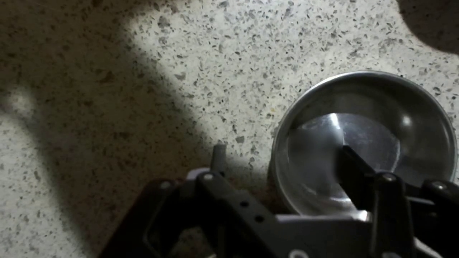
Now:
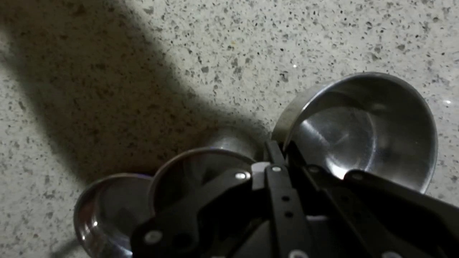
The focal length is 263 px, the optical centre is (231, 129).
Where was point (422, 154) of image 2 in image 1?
moved
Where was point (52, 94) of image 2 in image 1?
[70, 164]
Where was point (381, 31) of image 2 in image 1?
[454, 97]
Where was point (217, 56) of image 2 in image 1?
[255, 125]
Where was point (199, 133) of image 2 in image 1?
hidden
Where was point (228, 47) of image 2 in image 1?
[268, 115]
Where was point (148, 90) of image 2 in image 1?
[175, 161]
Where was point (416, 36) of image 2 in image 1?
out of view
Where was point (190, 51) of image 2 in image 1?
[223, 119]
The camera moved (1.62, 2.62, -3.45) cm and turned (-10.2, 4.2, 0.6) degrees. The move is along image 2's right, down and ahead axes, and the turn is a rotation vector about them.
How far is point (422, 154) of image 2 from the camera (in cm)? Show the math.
In image 1: it moved, so can't triangulate
Estimated depth: about 18.5 cm
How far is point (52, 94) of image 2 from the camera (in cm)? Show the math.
In image 1: (70, 164)
Lens distortion: small
With the camera's turn undone = (70, 164) rotated by (10.2, -4.2, -0.6) degrees = (44, 119)
Parallax in y = 119 - 94 = 25 px
Pixels from centre = 119 - 129 = -10 px
Depth = (focal length * move down - pixels from centre * move ahead) / parallax = (263 * 2.62 - (-10) * (-3.45)) / 25 = (689.06 - 34.5) / 25 = 654.56 / 25 = 26.2 cm
